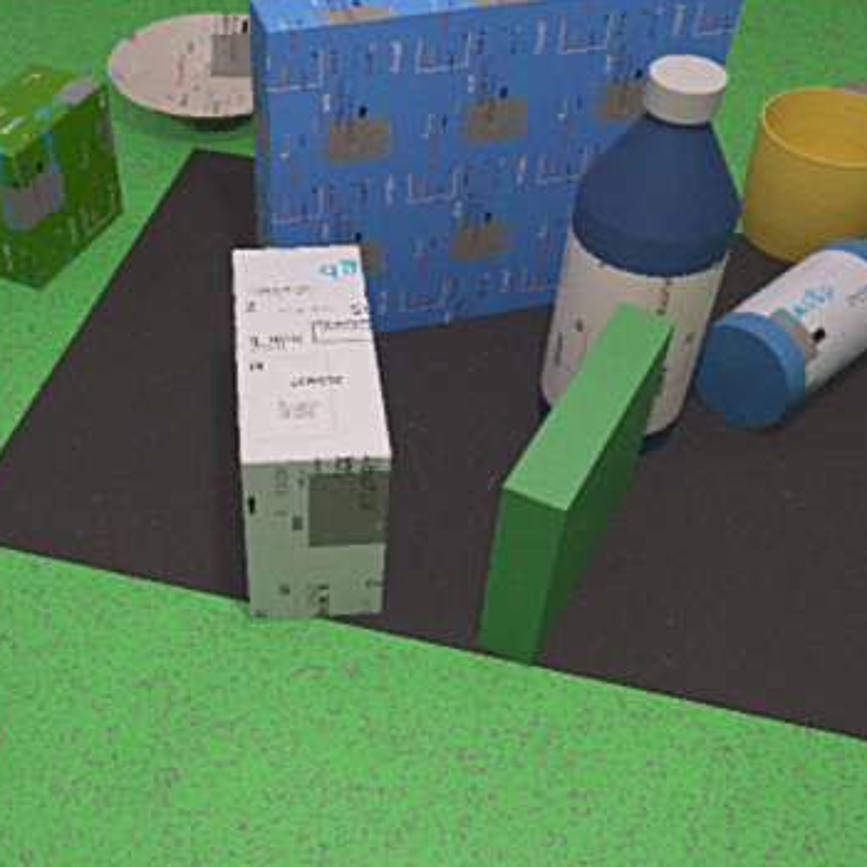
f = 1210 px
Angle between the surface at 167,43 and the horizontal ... 41 degrees
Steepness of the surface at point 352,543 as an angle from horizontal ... 90 degrees
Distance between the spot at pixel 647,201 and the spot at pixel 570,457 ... 12 cm
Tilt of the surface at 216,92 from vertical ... 90 degrees
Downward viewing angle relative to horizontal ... 44 degrees
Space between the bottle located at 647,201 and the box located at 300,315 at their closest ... 9 cm
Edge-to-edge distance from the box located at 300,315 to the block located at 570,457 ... 4 cm
